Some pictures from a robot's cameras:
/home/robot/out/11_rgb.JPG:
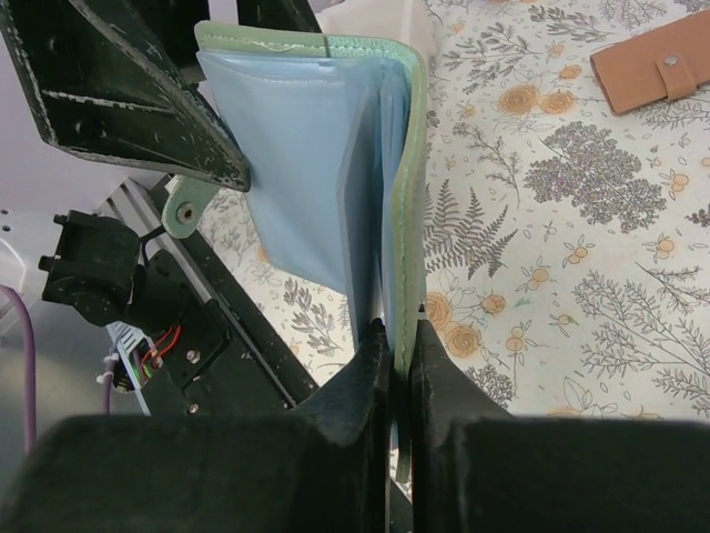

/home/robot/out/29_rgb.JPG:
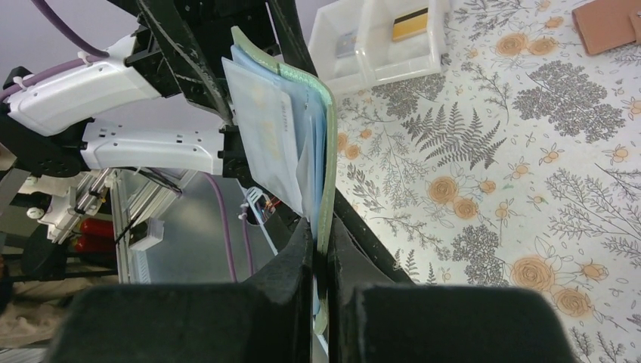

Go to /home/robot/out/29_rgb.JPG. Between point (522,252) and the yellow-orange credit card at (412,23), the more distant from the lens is the yellow-orange credit card at (412,23).
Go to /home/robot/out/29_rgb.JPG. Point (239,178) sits 54 centimetres from the camera.
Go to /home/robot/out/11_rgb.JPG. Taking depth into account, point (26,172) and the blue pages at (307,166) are 70 centimetres apart.
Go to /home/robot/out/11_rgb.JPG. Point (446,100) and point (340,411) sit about 49 centimetres from each other.
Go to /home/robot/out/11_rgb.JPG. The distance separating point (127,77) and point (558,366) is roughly 31 centimetres.
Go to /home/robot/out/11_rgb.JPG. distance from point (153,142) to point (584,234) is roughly 32 centimetres
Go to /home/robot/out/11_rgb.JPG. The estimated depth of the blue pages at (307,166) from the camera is 16 centimetres.
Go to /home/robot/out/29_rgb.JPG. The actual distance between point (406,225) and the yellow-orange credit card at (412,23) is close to 37 centimetres.
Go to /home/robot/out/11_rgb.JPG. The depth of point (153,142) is 19 centimetres.
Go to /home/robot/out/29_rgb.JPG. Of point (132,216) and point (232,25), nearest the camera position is point (232,25).
